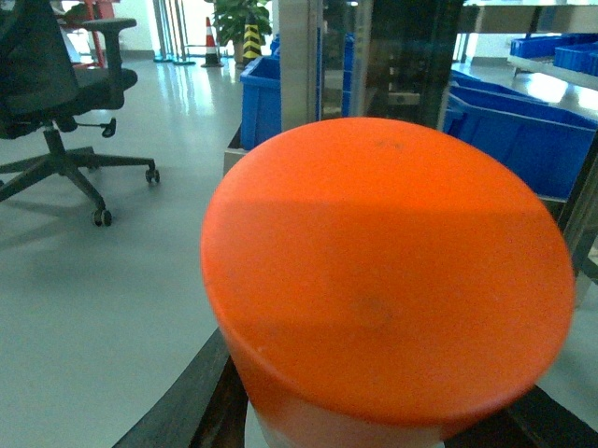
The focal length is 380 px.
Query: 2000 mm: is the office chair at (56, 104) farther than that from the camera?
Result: Nope.
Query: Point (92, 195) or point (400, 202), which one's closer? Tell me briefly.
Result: point (400, 202)
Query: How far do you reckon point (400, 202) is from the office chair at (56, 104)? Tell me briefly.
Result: That's roughly 1317 mm.
